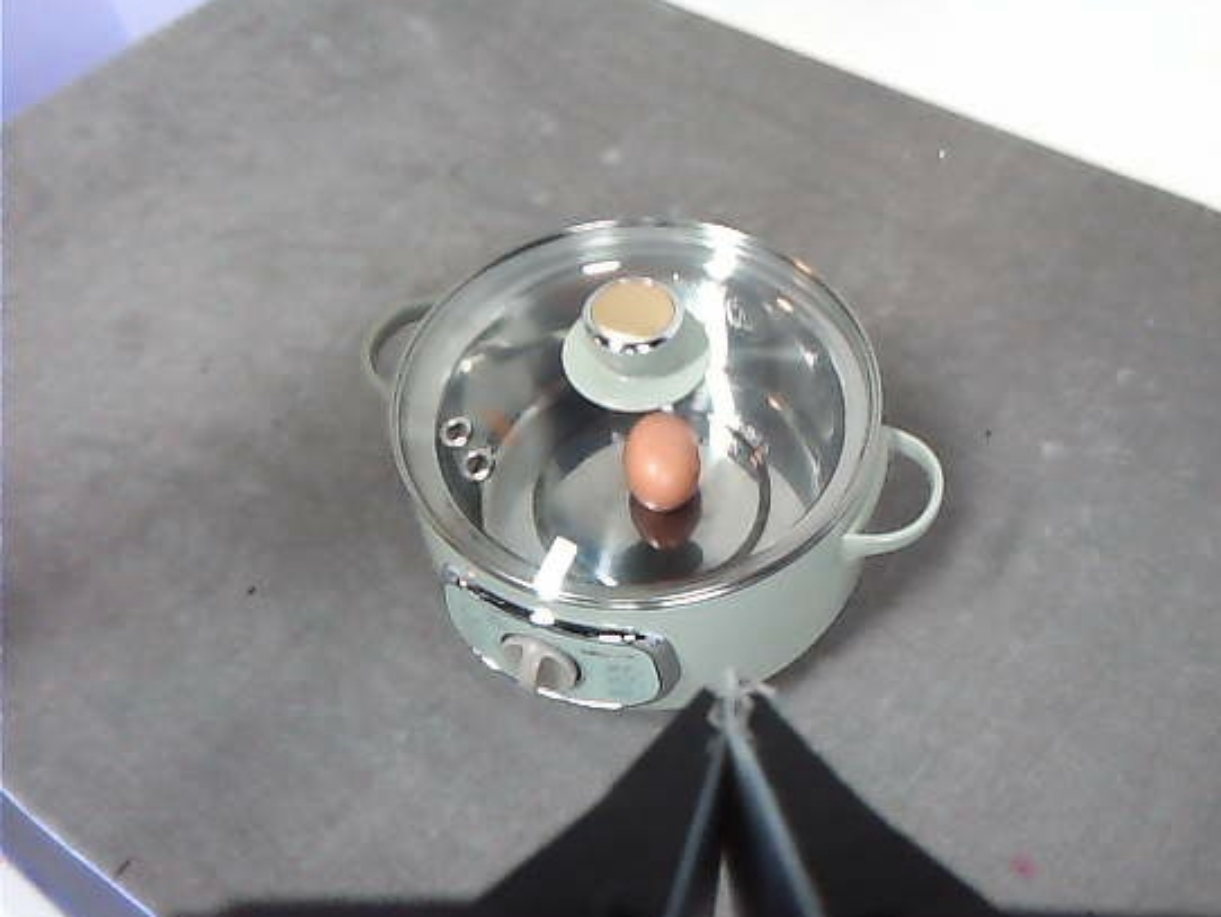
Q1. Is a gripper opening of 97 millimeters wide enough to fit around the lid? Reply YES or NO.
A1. NO

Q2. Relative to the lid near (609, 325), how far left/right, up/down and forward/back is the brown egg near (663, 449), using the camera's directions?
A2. 18 millimeters to the right, 49 millimeters down, 82 millimeters forward

